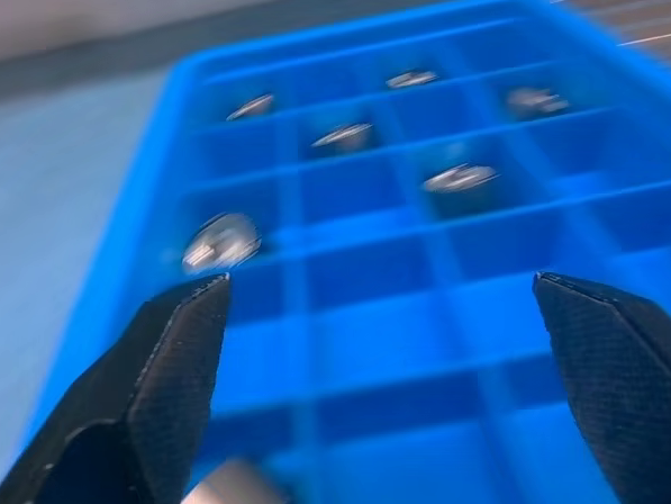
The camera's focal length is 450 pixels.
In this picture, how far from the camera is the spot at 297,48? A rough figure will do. 26 centimeters.
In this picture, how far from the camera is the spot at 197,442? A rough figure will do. 8 centimeters.
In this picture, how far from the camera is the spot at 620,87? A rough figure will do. 19 centimeters.
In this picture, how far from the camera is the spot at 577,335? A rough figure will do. 8 centimeters.
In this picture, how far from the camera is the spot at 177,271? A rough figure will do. 18 centimeters.
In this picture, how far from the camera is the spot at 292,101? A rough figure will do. 27 centimeters.
